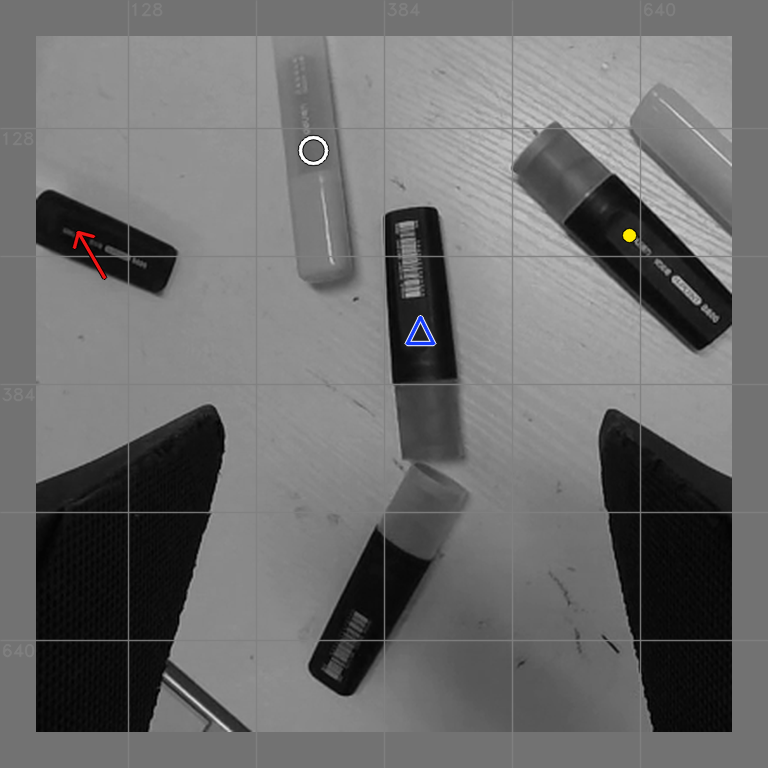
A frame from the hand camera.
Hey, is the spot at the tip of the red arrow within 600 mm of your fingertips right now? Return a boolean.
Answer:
true
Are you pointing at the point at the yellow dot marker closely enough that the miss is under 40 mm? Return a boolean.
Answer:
false
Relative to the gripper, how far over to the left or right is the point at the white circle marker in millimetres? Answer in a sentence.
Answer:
The lateral move that lines the hand up with the point at the white circle marker is 49 mm to the left.
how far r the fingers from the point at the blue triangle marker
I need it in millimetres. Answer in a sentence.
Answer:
The straight-line distance between the gripper tips and the point at the blue triangle marker is 132 mm.
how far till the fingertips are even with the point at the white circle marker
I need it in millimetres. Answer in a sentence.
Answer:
The remaining forward travel before the fingers are even with the point at the white circle marker is 170 mm.
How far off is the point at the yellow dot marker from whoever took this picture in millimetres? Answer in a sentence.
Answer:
Along the camera's viewing axis, the point at the yellow dot marker is 261 mm out.
